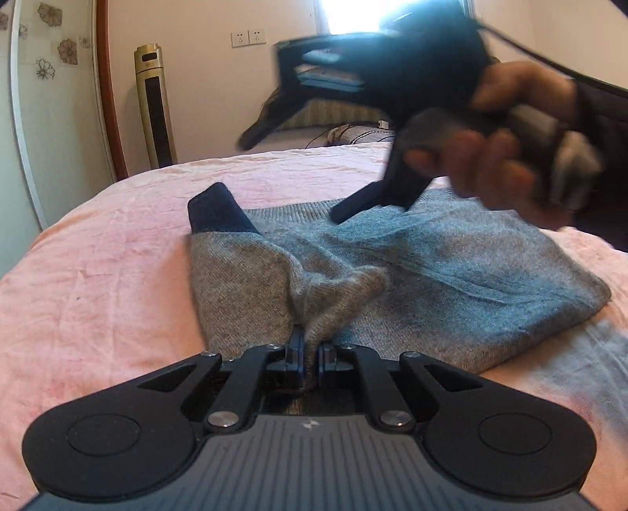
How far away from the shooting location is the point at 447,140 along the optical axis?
140 mm

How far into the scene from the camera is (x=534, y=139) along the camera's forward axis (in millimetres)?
103

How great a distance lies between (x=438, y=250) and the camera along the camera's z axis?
23.1 centimetres

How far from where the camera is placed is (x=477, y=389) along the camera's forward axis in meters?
0.064

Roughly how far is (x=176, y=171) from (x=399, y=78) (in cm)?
65.2

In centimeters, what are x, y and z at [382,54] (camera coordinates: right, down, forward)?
(4.1, -11.7, 13.2)

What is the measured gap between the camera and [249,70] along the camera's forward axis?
3.982ft

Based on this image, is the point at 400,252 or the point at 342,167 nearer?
the point at 400,252

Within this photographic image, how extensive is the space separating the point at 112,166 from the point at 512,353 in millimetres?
1669

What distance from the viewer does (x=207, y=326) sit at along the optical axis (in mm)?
166

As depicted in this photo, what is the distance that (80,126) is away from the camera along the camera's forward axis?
2.909 ft

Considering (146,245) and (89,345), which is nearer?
(89,345)

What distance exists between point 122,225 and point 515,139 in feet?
1.518

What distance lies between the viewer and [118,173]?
1.262 meters

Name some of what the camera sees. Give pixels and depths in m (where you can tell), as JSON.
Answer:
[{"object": "dark navy cuff", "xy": [218, 210]}, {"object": "gold tower fan", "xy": [155, 106], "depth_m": 1.009}, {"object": "pink bed sheet", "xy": [98, 275], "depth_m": 0.253}, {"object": "grey knit sweater", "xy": [451, 267], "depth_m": 0.212}]

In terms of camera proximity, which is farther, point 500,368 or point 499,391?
point 500,368

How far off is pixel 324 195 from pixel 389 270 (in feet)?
0.731

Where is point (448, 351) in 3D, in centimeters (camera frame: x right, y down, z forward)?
(7.8, 5.0, 14.7)
